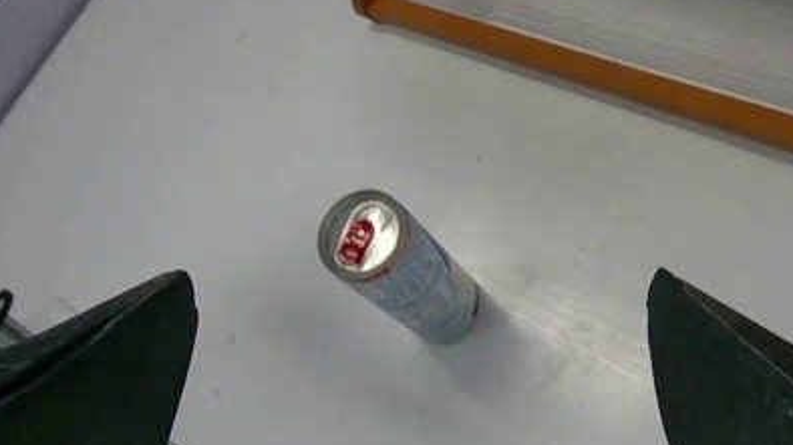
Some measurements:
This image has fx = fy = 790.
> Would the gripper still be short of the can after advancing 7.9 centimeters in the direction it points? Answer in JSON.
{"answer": true}
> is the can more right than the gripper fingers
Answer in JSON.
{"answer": false}
